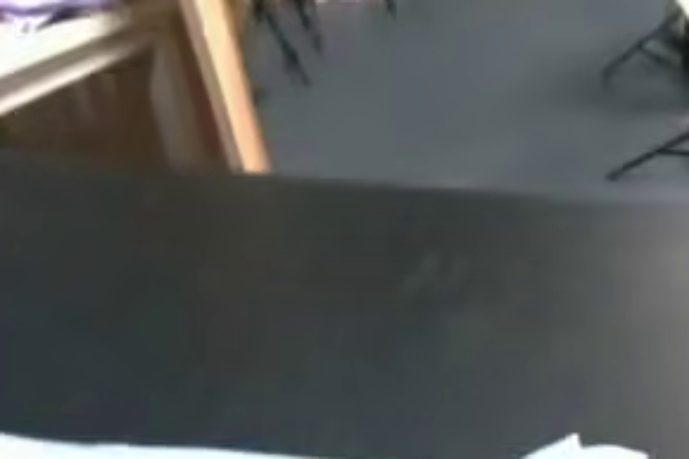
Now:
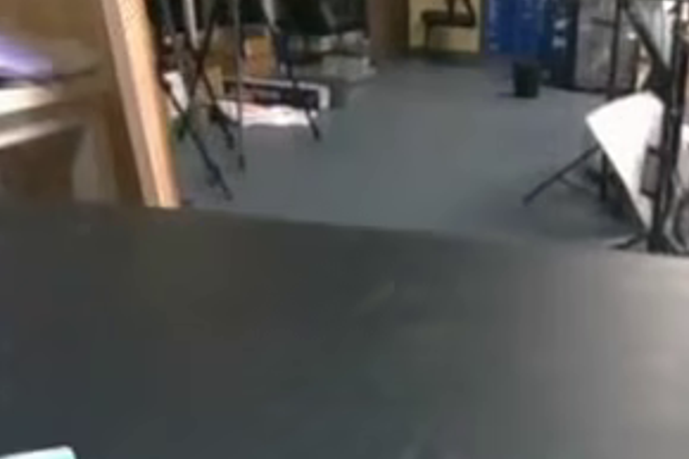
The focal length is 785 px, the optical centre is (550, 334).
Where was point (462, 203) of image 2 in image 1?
[539, 79]
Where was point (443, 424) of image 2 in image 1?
[476, 426]
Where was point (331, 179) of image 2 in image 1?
[407, 58]
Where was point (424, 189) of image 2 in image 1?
[500, 64]
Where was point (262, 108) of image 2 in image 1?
out of view
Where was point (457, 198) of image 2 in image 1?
[534, 74]
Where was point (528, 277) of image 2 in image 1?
[572, 243]
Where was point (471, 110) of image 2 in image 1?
out of view
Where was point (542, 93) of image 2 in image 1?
out of view
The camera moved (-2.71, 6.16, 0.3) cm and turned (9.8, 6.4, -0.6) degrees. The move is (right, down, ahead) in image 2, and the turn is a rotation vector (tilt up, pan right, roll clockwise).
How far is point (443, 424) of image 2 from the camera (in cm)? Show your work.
Same point in image 1: (476, 426)
Lens distortion: small
With the camera's turn undone = (476, 426) rotated by (-9.8, -6.4, 0.6) degrees = (380, 568)
Parallax in y = 568 − 424 = 144 px
Pixels from centre = 568 − 334 = 234 px
Depth = (focal length × move down − pixels from centre × move ahead) / parallax = (785 × 6.16 − 234 × 0.3) / 144 = (4835.6 − 70.2) / 144 = 4765.4 / 144 = 33.1 cm
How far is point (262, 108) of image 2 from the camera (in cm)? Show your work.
Same point in image 1: out of view, so can't triangulate
Estimated depth ≈ 437.0 cm
